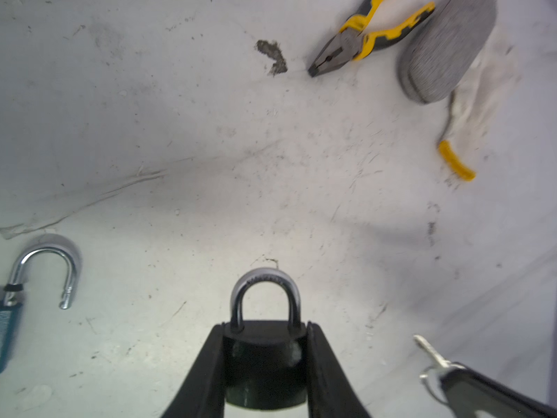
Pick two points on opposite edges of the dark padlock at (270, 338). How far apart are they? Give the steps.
Actual size ≈ 2.9 cm
Opposite edges: (224, 340), (305, 337)
Size in pixels = √((305 - 224)² + (340 - 337)²) = 81 px
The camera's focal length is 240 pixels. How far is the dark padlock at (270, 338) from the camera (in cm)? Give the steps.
Depth = focal length · actual size / size in pixels = 240 · 2.9 / 81 = 8.6 cm
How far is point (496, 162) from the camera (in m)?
0.330
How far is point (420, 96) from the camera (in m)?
0.243
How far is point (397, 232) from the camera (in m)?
0.260
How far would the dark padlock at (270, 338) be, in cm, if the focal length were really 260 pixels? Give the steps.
Depth = focal length · actual size / size in pixels = 260 · 2.9 / 81 = 9.3 cm
